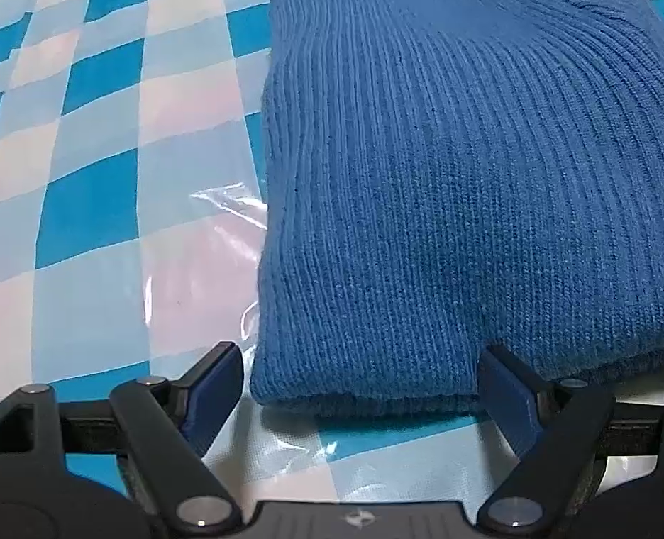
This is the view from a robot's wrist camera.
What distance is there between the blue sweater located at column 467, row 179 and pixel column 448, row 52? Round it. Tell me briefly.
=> roughly 7 cm
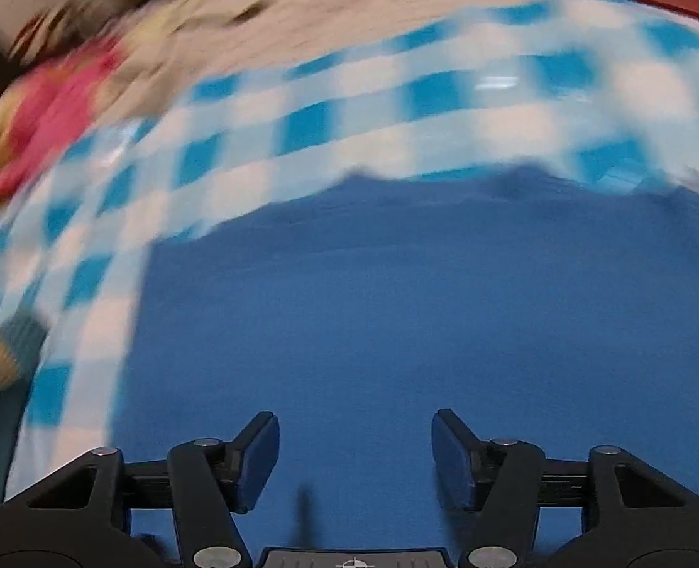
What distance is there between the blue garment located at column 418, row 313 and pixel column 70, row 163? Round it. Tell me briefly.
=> roughly 49 cm
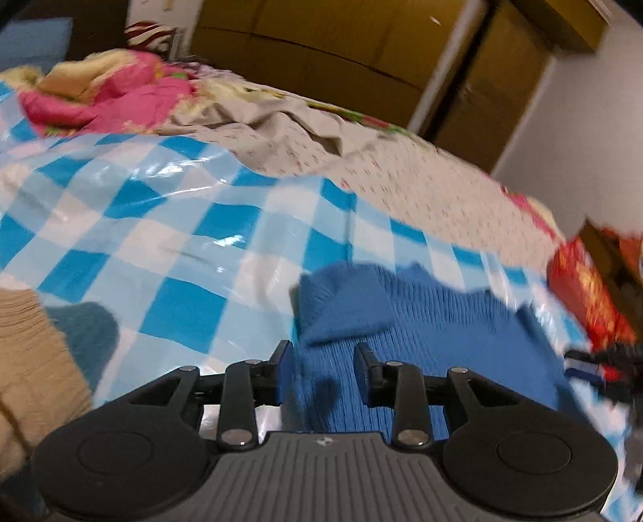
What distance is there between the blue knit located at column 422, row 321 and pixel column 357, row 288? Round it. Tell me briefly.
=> roughly 8 cm
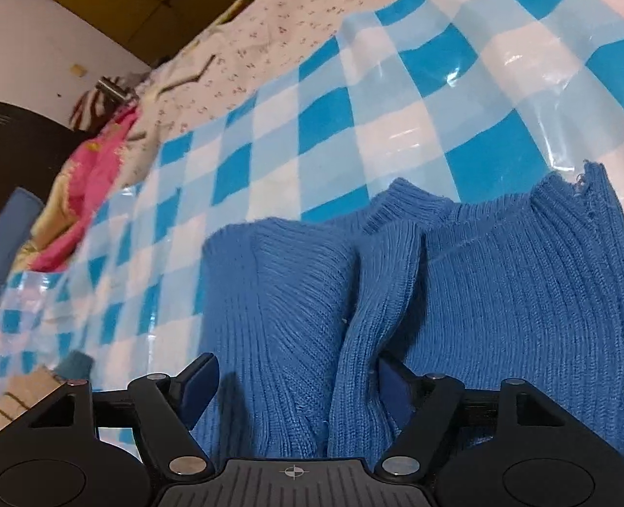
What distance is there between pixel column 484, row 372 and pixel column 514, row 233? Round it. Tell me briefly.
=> roughly 6 cm
